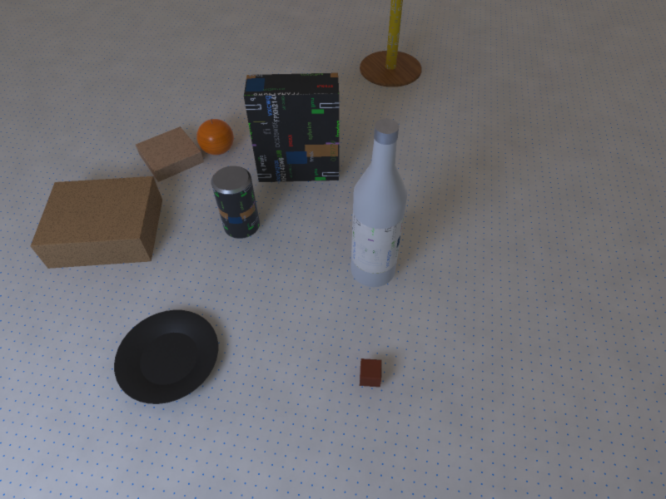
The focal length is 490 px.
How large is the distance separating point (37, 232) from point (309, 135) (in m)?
0.486

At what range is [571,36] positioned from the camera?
130.5 cm

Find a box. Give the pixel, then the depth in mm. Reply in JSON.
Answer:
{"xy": [294, 125], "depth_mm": 867}

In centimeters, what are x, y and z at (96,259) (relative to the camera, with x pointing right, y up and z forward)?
(-40.4, -1.6, 83.7)

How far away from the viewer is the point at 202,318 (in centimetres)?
76.5

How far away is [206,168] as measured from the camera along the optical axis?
100.0 cm

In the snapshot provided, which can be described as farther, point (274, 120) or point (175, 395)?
point (274, 120)

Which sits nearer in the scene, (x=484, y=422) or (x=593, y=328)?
(x=484, y=422)

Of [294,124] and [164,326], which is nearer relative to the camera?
[164,326]

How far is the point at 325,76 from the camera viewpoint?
84.9cm

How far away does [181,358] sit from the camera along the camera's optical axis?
73.8cm

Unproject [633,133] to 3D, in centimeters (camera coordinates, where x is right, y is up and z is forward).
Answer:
(64.8, 25.0, 105.7)

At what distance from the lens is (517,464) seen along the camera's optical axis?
64.5 cm

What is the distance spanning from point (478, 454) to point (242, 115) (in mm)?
834

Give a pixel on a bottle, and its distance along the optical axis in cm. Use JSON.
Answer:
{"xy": [378, 211], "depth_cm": 67.2}

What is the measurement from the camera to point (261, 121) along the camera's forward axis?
2.811 feet

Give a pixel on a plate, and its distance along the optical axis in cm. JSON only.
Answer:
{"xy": [166, 357], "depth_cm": 73.9}

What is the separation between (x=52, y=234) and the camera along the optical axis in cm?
81.2

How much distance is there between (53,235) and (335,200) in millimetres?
488

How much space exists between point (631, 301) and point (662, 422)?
0.197 m
